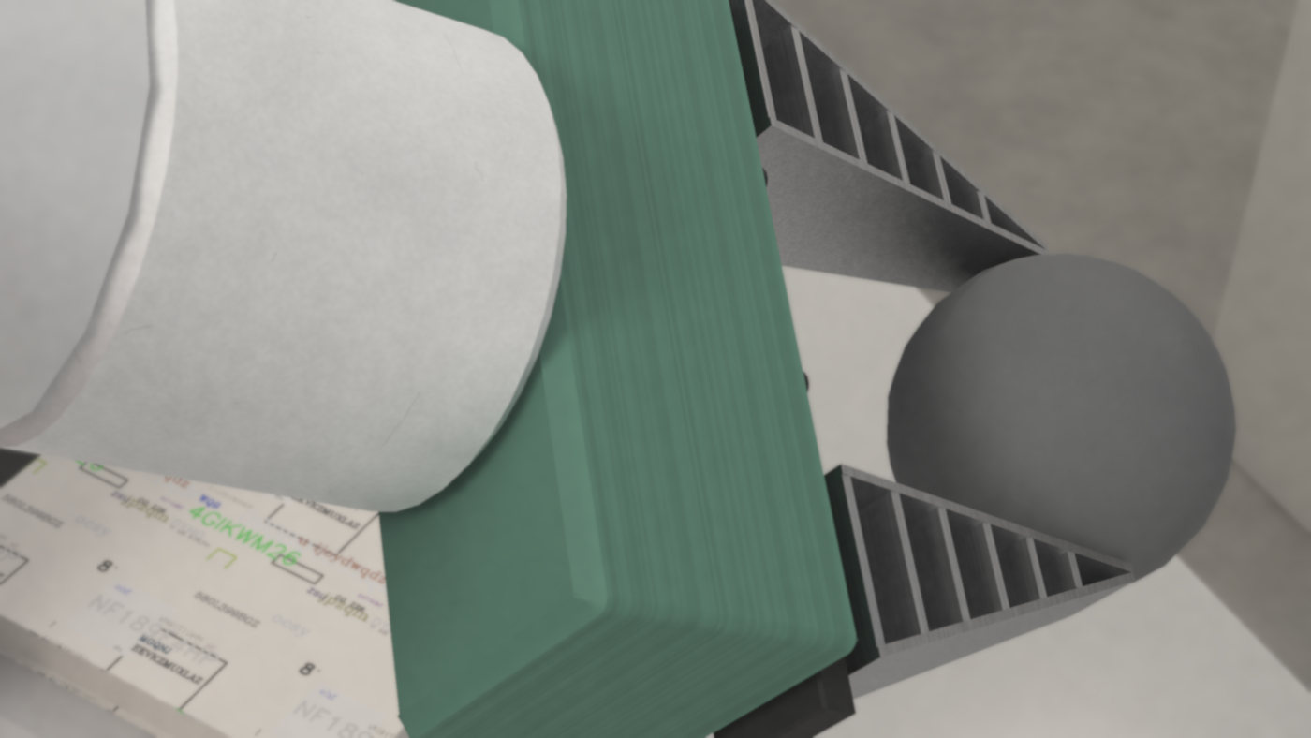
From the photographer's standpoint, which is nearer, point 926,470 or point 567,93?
point 567,93

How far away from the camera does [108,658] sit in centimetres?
65.4

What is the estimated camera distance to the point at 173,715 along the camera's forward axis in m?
0.649

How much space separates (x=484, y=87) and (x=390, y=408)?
4.2cm

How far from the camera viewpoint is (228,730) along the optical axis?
63.7 centimetres

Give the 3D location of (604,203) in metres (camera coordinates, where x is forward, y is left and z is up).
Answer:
(0.319, 0.007, 0.022)

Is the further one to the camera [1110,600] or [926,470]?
[1110,600]

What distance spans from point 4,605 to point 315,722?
0.098 metres

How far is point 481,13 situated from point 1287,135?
1.656m

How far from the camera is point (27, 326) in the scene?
266 mm

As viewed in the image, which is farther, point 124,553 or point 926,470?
point 124,553

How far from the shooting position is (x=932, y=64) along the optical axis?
8.335 feet

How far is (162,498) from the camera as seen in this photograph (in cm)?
70.2

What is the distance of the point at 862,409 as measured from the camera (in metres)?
0.771

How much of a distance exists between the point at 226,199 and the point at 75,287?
0.76 inches

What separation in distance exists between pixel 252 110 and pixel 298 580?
418 millimetres

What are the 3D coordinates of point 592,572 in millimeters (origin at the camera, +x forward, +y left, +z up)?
(288, 8, -24)

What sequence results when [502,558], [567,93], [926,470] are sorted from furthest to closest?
[926,470]
[567,93]
[502,558]

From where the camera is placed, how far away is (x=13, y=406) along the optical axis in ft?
0.904

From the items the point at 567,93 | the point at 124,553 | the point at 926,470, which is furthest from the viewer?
the point at 124,553

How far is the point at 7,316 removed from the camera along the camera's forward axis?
264mm

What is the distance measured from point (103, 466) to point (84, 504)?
0.016 m

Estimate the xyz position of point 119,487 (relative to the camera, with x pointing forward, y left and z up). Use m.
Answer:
(0.705, 0.157, -0.035)
